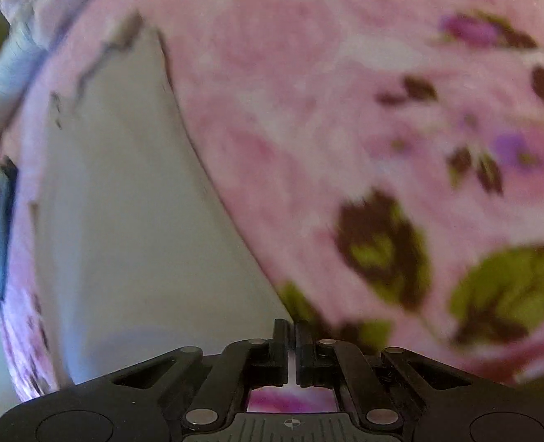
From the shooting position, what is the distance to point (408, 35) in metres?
0.143

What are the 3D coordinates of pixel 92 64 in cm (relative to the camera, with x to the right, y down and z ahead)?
(-25.8, -22.8, 34.5)

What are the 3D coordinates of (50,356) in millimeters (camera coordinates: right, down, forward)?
(-331, 188, 333)

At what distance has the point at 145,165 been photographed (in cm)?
23.7

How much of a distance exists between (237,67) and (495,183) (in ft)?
0.586

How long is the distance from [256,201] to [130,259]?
0.425 ft

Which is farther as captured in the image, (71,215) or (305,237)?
(71,215)

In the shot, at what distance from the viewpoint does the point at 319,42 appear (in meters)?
0.171

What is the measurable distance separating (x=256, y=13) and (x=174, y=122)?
107mm

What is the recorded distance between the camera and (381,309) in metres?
0.146

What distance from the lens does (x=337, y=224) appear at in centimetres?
16.0

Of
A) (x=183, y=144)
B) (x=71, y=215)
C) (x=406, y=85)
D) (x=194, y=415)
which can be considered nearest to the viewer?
(x=194, y=415)

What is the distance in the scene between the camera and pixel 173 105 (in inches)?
8.95

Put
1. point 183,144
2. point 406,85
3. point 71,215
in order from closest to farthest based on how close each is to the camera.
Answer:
point 406,85
point 183,144
point 71,215

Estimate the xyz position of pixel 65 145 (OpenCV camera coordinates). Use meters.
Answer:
(-0.288, -0.112, 0.351)

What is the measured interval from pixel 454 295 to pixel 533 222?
0.056 meters

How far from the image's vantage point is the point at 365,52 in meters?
0.156

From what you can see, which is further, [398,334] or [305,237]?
[305,237]

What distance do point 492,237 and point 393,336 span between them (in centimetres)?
7.1

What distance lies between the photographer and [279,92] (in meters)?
0.181

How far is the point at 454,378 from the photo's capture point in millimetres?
64

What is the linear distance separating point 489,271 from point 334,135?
0.354 ft
